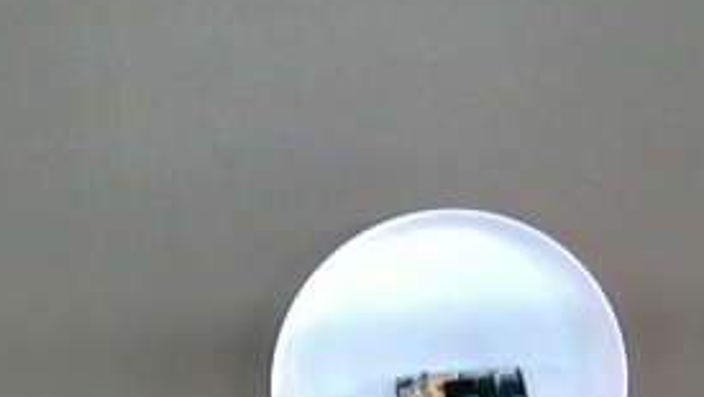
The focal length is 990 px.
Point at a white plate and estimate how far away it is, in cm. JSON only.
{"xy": [439, 288], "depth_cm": 52.0}
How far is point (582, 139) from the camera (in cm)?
51.4
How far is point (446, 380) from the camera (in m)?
0.505
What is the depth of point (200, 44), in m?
0.503
